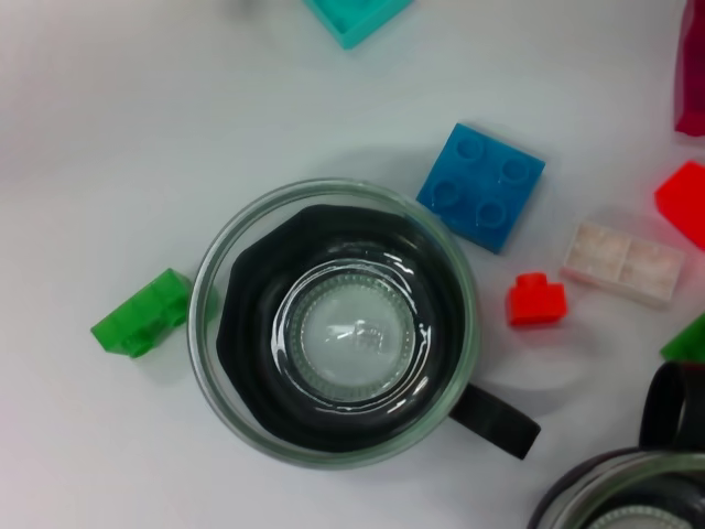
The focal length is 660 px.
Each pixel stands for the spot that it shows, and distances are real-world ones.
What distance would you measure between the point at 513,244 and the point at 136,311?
0.122 metres

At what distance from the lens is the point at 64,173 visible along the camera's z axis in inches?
9.44

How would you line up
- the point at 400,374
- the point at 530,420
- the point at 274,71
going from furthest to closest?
the point at 274,71
the point at 400,374
the point at 530,420

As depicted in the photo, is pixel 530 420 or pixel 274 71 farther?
pixel 274 71

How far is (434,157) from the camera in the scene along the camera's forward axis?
8.86 inches

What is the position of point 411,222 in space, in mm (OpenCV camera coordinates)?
(14, -13, 183)

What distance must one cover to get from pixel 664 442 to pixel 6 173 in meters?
0.233

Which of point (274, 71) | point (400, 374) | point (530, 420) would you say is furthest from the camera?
point (274, 71)

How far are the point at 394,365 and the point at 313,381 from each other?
0.026 metres

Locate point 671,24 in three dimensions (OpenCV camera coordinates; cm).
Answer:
(10.4, -8.1, 22.5)

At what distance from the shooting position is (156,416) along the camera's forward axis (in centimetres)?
21.7

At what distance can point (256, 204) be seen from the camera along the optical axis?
18.0 cm

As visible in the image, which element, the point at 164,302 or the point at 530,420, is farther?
the point at 164,302

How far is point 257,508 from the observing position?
207 millimetres

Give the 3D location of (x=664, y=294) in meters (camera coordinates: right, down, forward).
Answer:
(0.090, 0.008, 0.198)

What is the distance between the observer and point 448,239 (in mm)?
179

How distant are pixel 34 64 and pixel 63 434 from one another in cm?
13.7

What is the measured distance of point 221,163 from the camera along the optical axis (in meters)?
0.234

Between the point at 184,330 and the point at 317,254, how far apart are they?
5.6cm

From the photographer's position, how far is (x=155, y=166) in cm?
23.6

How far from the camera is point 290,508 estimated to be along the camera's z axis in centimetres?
20.6

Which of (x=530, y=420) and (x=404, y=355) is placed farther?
(x=404, y=355)

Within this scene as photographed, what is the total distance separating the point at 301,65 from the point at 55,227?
0.103m
